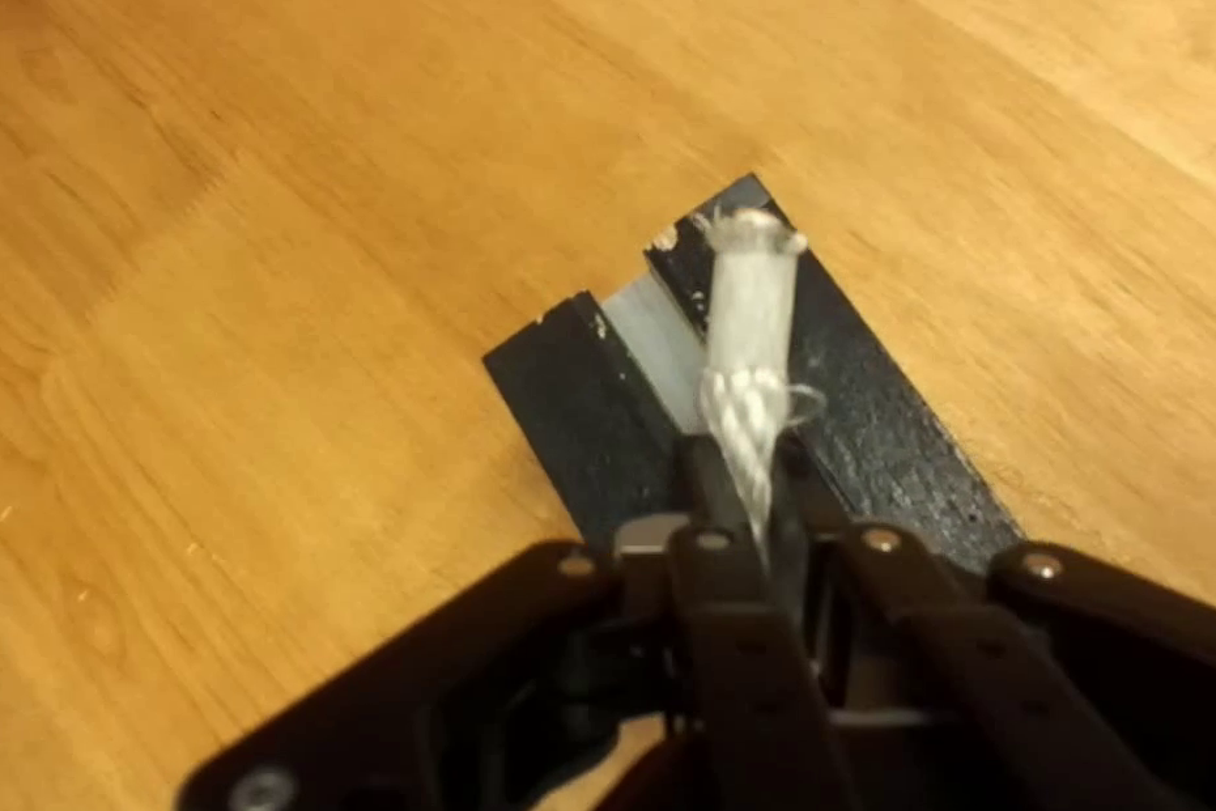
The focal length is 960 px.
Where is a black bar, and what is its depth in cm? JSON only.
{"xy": [581, 415], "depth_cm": 18.9}
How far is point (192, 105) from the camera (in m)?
0.305
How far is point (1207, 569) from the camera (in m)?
0.208
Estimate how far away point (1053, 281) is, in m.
0.231
